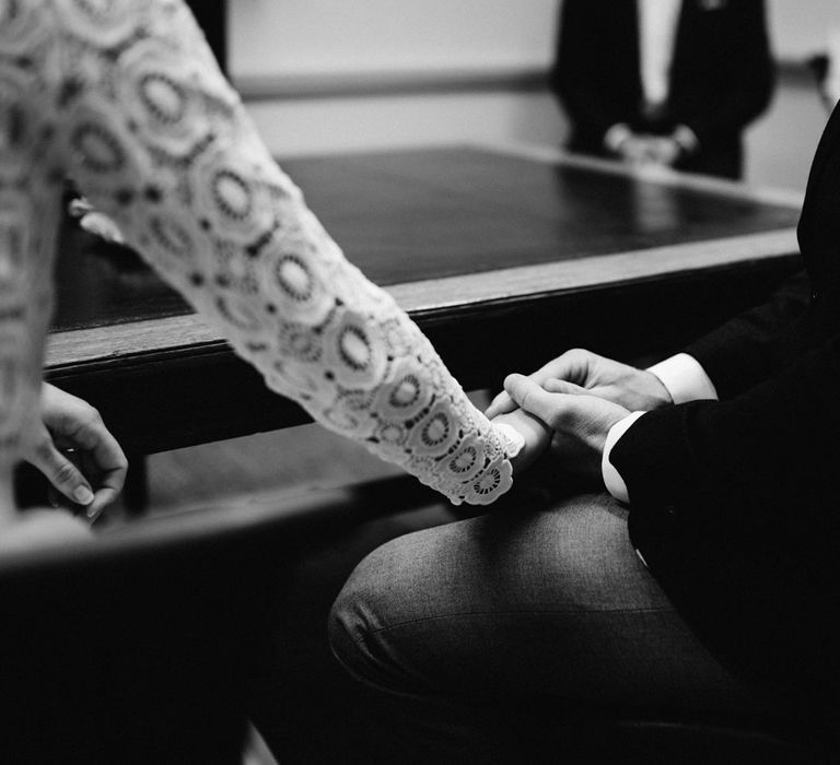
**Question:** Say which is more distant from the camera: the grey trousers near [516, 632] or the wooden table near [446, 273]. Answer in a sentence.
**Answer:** The wooden table is further away.

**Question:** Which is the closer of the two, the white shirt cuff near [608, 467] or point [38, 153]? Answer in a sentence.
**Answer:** I'd say point [38, 153].

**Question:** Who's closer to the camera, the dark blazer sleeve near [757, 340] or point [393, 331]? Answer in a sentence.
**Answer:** Point [393, 331] is closer to the camera.

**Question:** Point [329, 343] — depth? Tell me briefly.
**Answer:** Estimated at 1.14 metres.

